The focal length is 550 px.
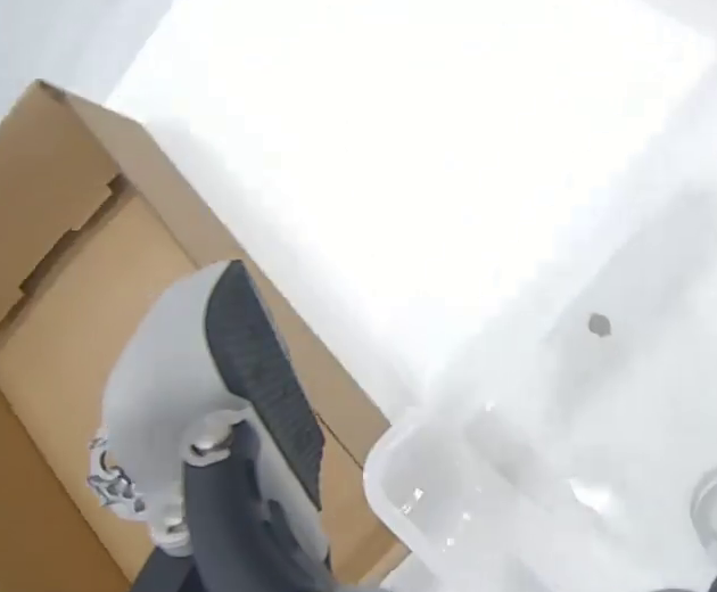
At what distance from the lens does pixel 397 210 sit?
31.9 centimetres

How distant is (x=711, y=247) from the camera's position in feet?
0.814

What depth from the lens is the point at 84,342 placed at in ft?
1.338

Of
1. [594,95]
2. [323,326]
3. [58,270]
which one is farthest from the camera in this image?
[58,270]

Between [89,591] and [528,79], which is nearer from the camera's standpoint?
[528,79]

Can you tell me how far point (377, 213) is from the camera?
0.324 metres

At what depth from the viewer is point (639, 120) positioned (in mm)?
262

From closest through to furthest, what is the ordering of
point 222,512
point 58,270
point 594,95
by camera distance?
point 222,512, point 594,95, point 58,270

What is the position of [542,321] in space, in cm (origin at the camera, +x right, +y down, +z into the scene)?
(9.9, 1.4, 28.5)

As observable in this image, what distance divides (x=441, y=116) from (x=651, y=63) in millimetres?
119

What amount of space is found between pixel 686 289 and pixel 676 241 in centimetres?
2.6

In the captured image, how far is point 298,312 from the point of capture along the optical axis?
344 mm

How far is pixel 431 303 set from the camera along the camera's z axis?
0.311 m

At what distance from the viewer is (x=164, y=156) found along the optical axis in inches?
14.52

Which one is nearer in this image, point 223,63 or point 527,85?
point 527,85

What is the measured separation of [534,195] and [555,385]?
10.5 centimetres

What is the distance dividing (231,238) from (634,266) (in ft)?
0.782

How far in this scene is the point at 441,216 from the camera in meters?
0.308

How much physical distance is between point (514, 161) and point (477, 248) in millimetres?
53

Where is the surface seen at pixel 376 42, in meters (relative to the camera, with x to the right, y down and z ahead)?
(0.009, -0.150, 0.324)

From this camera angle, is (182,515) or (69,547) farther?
(69,547)

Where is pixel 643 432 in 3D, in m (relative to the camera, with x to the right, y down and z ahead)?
(0.147, 0.072, 0.262)

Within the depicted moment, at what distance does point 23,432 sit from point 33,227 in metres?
0.143
